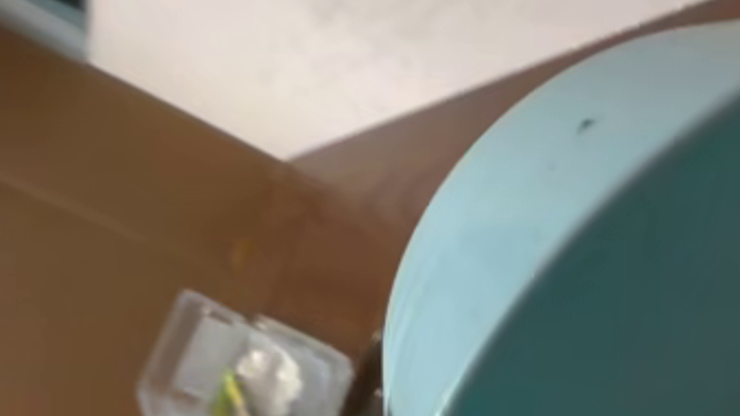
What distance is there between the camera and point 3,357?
1072mm

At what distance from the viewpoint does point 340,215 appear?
82.1cm

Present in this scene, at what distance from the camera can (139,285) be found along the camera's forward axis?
1.155m

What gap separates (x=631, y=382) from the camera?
141 mm

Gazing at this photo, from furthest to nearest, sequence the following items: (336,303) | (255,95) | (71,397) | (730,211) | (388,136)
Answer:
(71,397)
(255,95)
(388,136)
(336,303)
(730,211)

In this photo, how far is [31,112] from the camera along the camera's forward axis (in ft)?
3.587

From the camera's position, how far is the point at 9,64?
3.548ft

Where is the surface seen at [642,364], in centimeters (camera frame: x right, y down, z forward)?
(5.4, 3.1, 14.0)

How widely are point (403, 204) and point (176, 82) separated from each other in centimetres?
53.3

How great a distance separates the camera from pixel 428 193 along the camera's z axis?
62.6 centimetres

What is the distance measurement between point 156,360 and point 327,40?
429 millimetres

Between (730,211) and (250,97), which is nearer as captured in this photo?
(730,211)

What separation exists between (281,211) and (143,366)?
0.348m

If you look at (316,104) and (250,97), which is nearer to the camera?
(316,104)

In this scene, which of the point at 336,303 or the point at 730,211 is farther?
the point at 336,303

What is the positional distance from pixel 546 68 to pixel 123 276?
0.839 metres

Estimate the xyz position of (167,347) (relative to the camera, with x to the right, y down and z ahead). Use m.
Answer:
(-0.237, 0.164, 0.841)

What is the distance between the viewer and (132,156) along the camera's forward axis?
1.153 m

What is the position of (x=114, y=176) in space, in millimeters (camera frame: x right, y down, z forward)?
(-405, -50, 1142)

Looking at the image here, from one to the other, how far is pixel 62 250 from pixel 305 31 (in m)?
0.645

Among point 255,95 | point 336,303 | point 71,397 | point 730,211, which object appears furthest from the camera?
point 71,397

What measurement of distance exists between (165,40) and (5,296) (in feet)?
1.609

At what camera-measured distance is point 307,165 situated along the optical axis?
3.512 ft
